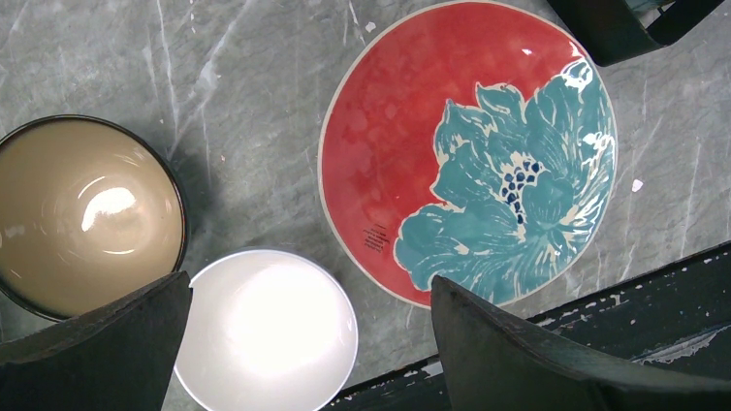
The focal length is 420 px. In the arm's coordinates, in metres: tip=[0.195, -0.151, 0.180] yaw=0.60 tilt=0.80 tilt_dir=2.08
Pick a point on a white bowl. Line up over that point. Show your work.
White bowl: at (265, 334)
Going straight down, the gripper lands at: (297, 236)
Error right in the picture ~ -0.024 m
Error up in the picture ~ -0.073 m
Picture right, in the arm's axes = (cos(yaw), sin(yaw)) = (cos(0.60), sin(0.60)) = (0.825, 0.565)
Picture up, in the arm's axes = (-sin(yaw), cos(yaw)) = (-0.565, 0.825)
Move = error right * picture right + error up * picture up = -0.024 * (0.825, 0.565) + (-0.073) * (-0.565, 0.825) = (0.021, -0.074) m
Goal = tip + move = (0.195, -0.151) + (0.021, -0.074) = (0.216, -0.225) m
Distance to move = sqrt(0.021**2 + (-0.074)**2) = 0.077 m
Lined up before the move (within 0.02 m)? 0.077 >= 0.02, so no
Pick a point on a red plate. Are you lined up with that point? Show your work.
Red plate: at (400, 126)
Going straight down, the gripper lands at: (297, 236)
Error right in the picture ~ 0.073 m
Error up in the picture ~ 0.081 m
Picture right, in the arm's axes = (cos(yaw), sin(yaw)) = (cos(0.60), sin(0.60)) = (0.825, 0.565)
Picture up, in the arm's axes = (-sin(yaw), cos(yaw)) = (-0.565, 0.825)
Move = error right * picture right + error up * picture up = 0.073 * (0.825, 0.565) + 0.081 * (-0.565, 0.825) = (0.014, 0.108) m
Goal = tip + move = (0.195, -0.151) + (0.014, 0.108) = (0.209, -0.043) m
Distance to move = sqrt(0.014**2 + 0.108**2) = 0.109 m
Lined up (within 0.02 m)? 0.109 >= 0.02, so no
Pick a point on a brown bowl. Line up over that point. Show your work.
Brown bowl: at (76, 213)
Going straight down, the gripper lands at: (297, 236)
Error right in the picture ~ -0.153 m
Error up in the picture ~ 0.017 m
Picture right, in the arm's axes = (cos(yaw), sin(yaw)) = (cos(0.60), sin(0.60)) = (0.825, 0.565)
Picture up, in the arm's axes = (-sin(yaw), cos(yaw)) = (-0.565, 0.825)
Move = error right * picture right + error up * picture up = -0.153 * (0.825, 0.565) + 0.017 * (-0.565, 0.825) = (-0.136, -0.072) m
Goal = tip + move = (0.195, -0.151) + (-0.136, -0.072) = (0.059, -0.223) m
Distance to move = sqrt((-0.136)**2 + (-0.072)**2) = 0.154 m
Lined up before the move (within 0.02 m)? 0.154 >= 0.02, so no
